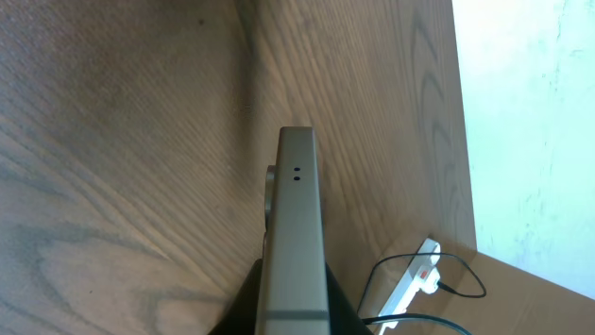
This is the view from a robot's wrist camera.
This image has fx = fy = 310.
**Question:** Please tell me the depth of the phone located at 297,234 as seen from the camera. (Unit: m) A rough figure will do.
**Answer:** Roughly 0.09 m.

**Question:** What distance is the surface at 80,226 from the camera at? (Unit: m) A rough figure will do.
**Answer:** Roughly 0.22 m.

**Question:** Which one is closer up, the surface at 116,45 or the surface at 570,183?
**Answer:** The surface at 116,45.

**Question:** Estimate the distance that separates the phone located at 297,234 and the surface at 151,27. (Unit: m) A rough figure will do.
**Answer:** Roughly 0.20 m.

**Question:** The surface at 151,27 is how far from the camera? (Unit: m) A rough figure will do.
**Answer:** Roughly 0.22 m.

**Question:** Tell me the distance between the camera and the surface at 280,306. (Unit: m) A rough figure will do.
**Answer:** Roughly 0.07 m.

